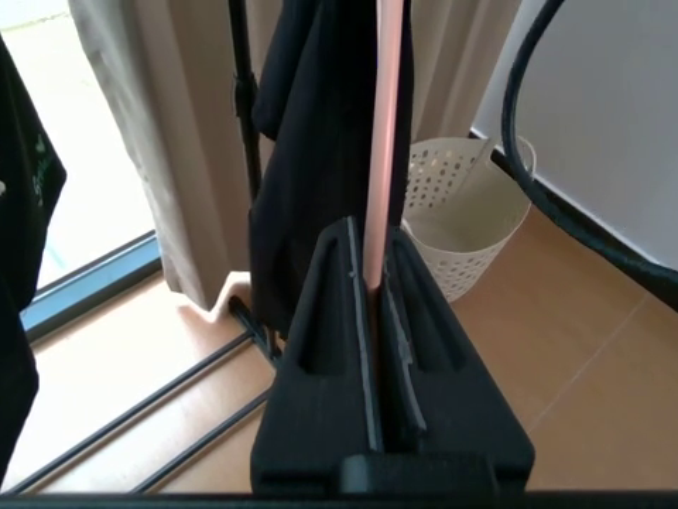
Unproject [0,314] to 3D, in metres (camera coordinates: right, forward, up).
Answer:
(-0.325, 0.430, -0.058)

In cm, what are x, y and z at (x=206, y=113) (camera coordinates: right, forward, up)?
(-24.3, 83.6, 25.9)

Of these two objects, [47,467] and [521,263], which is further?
[521,263]

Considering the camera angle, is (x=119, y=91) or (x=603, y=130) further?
(x=603, y=130)

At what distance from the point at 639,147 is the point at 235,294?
44.42 inches

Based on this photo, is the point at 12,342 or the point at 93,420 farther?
the point at 93,420

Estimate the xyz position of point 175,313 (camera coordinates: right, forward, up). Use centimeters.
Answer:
(-43.8, 122.0, -15.6)

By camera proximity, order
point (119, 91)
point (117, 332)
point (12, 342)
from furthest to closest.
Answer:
point (117, 332), point (119, 91), point (12, 342)

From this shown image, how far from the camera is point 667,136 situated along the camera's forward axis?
113.2 cm

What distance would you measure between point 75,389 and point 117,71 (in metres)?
0.791

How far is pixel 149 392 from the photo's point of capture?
1085mm

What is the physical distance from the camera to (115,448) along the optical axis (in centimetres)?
100.7

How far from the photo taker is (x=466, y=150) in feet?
4.011

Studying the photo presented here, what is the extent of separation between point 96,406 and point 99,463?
13.0cm

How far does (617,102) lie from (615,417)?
2.600 ft

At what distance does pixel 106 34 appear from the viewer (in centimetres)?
60.8

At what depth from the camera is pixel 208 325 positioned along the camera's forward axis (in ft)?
3.945

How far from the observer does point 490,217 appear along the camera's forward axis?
49.29 inches

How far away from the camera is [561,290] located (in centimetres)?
134.5

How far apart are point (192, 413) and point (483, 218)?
0.902m

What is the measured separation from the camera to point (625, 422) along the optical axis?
1.130 meters

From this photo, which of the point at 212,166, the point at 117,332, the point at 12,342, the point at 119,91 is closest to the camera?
the point at 12,342

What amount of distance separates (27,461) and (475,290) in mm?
1178
